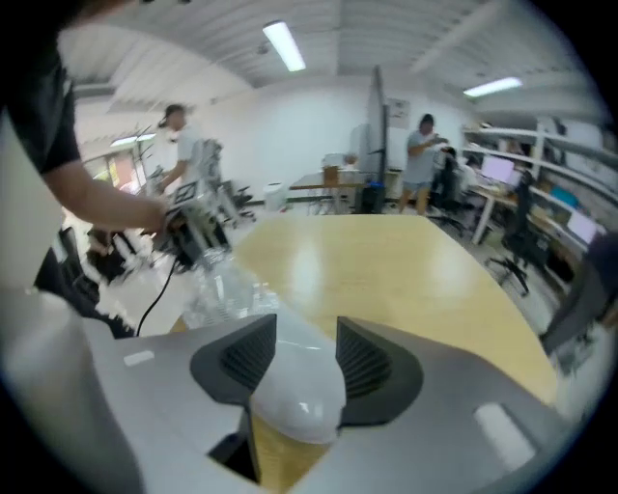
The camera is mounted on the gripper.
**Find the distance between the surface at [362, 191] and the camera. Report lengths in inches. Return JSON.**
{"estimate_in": 86.4}

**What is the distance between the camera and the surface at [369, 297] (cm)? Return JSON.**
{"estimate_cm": 20.2}

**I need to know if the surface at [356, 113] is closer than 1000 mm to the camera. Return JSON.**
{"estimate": false}

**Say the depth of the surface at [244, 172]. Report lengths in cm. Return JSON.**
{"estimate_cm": 298.2}

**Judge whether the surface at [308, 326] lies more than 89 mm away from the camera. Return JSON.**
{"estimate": true}

